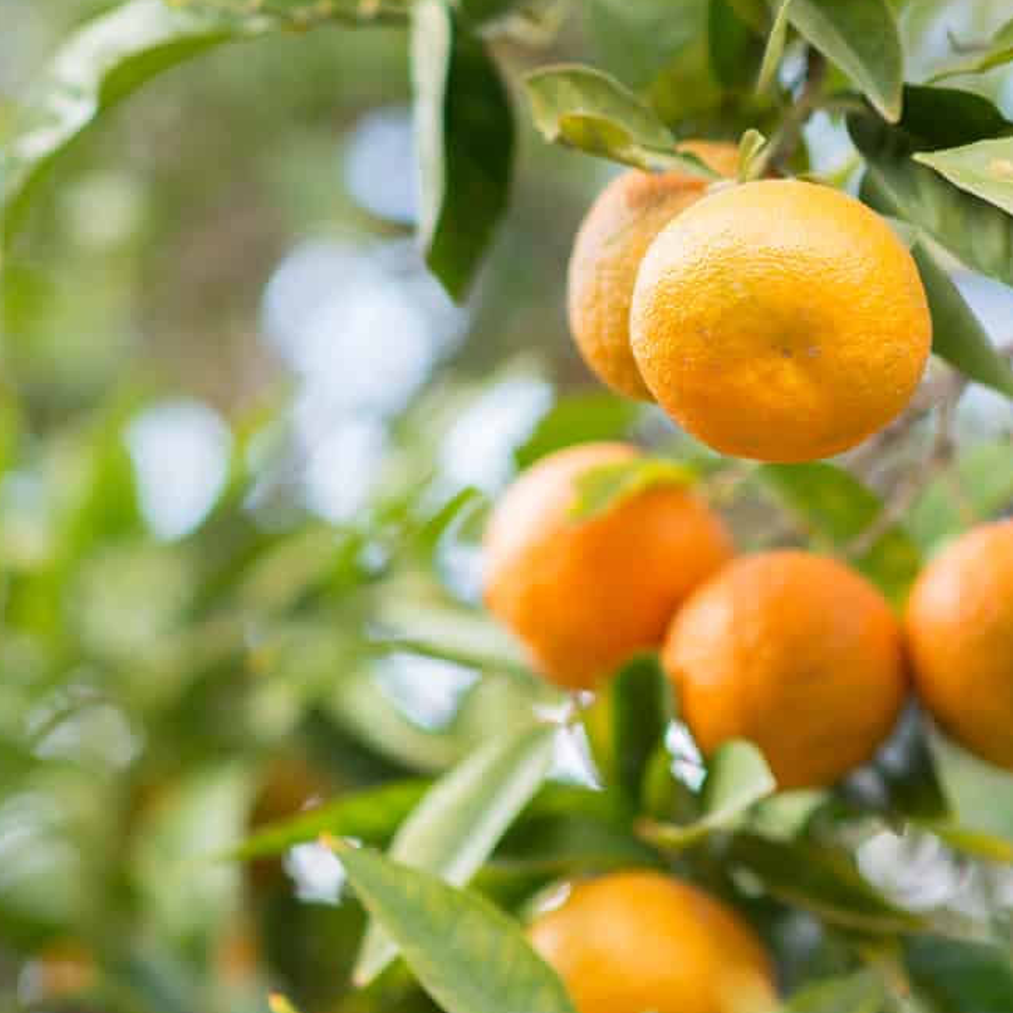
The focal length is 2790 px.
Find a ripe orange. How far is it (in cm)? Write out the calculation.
Position in the image: (781, 321)
Edges: (636, 294), (927, 347)
Size in the image = √((927 - 636)² + (347 - 294)²) = 296 px
Actual size ≈ 6.4 cm
Distance = focal length × actual size / size in the image = 2790 × 6.4 / 296 = 60.3 cm
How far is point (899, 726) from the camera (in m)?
0.767
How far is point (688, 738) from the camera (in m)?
0.761
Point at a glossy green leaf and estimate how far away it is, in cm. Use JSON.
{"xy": [998, 230], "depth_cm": 66.4}
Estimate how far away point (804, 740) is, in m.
0.741
